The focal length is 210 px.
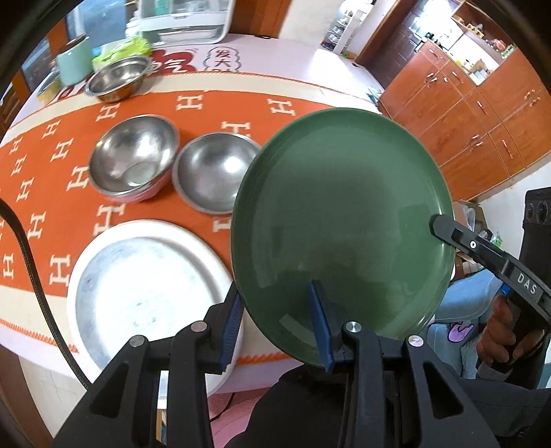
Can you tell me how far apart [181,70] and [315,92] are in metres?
0.31

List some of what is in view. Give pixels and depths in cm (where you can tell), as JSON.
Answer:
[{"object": "white plate", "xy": [144, 293], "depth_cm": 20.9}, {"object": "green plate", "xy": [341, 221], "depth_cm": 13.4}, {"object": "green packet", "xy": [120, 51]}, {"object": "pale green container", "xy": [74, 61]}]

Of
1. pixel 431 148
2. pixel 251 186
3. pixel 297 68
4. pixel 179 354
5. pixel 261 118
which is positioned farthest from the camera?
pixel 431 148

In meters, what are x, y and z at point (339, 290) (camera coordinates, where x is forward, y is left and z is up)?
(0.132, -0.043, -0.037)

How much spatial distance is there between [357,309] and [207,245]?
7.31 inches

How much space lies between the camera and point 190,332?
0.07 m

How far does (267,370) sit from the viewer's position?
8.77 inches

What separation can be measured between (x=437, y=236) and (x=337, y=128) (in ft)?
0.38

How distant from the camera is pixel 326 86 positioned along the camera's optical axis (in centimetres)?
43.1

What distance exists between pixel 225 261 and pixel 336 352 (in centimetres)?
20.0

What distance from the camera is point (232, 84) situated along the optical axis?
35.0cm

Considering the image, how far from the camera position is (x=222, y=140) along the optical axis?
24.0cm

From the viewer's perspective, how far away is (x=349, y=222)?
5.30 inches

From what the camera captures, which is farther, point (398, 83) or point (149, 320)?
point (398, 83)

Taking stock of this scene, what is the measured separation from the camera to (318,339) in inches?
3.38

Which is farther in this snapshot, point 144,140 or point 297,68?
point 297,68

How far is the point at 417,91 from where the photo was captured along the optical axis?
4.124 ft

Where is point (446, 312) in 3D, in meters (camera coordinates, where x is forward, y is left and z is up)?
(0.840, -0.974, -0.443)
